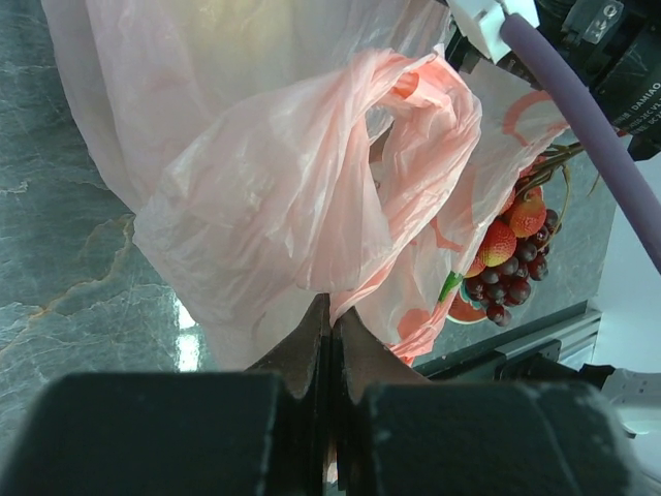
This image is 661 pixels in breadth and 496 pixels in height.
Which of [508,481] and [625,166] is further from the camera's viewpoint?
[625,166]

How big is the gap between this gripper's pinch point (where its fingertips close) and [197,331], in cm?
15.9

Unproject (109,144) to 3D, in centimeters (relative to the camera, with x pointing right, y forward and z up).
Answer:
(-12.2, 21.6, 5.7)

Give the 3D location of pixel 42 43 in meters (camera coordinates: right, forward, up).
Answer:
(-0.141, 0.192, 0.099)

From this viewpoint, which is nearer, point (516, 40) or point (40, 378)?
point (516, 40)

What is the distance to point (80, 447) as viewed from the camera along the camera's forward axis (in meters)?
0.03

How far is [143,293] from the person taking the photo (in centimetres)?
24.6

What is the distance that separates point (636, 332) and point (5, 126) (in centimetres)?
97.1

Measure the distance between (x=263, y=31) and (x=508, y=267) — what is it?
28.3 centimetres

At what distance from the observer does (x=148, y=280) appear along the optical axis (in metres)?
0.25

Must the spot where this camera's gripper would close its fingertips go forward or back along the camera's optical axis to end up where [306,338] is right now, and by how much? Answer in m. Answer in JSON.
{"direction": "back", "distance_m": 0.050}

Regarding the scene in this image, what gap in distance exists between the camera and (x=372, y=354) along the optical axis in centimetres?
9.0

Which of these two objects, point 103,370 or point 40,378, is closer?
point 40,378

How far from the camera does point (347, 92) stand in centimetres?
11.1

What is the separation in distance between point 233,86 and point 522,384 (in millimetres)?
245

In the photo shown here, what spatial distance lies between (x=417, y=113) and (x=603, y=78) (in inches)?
4.34

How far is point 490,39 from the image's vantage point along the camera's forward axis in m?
0.11

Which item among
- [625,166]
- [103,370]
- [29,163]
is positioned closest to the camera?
[625,166]

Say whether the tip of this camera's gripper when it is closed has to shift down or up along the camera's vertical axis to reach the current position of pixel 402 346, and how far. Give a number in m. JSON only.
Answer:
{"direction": "down", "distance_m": 0.023}

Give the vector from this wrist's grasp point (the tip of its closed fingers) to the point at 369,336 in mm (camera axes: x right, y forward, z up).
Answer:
(10, -47, -3)

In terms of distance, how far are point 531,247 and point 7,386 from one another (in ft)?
1.33

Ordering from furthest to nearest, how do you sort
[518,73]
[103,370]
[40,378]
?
[103,370], [40,378], [518,73]

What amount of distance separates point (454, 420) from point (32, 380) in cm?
26.4

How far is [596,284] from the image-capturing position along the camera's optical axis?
0.77m

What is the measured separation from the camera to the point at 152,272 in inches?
9.74

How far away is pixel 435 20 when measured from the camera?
0.562 feet

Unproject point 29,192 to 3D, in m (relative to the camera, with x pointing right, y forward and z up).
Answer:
(-0.154, 0.201, 0.029)
